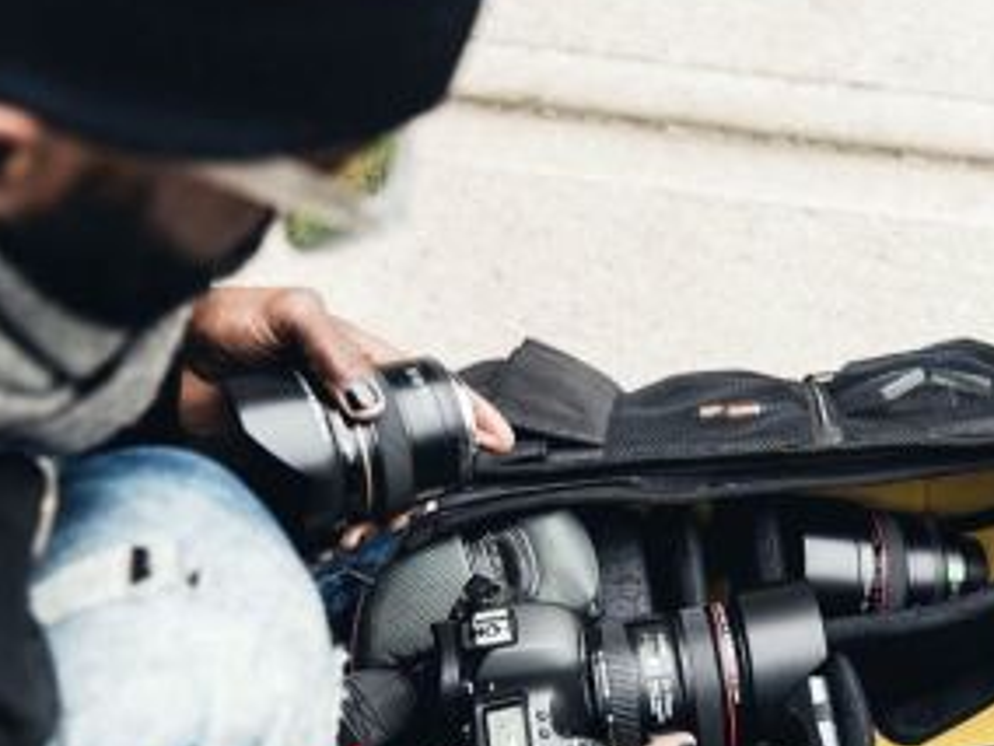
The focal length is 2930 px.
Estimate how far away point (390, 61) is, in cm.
104.8
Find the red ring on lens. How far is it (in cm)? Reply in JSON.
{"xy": [729, 677], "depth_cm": 145.3}
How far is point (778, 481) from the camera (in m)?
1.51
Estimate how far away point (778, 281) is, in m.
1.85
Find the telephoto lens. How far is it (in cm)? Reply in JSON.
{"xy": [348, 450], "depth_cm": 136.7}
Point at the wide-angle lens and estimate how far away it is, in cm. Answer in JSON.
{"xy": [712, 674], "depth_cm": 145.3}
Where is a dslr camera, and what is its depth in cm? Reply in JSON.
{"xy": [617, 688], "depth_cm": 144.4}
